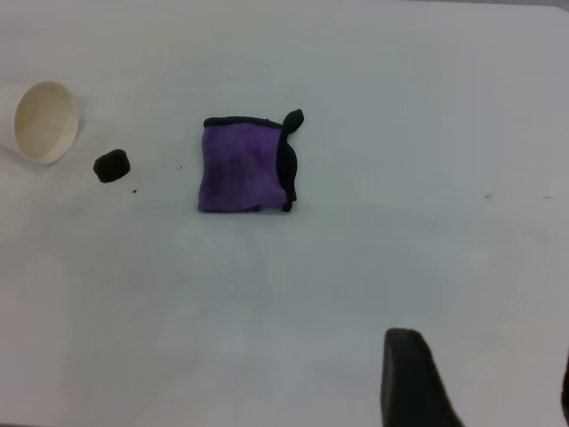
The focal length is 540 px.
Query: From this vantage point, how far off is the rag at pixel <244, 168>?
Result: Roughly 23.0 in.
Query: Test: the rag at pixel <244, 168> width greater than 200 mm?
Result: no
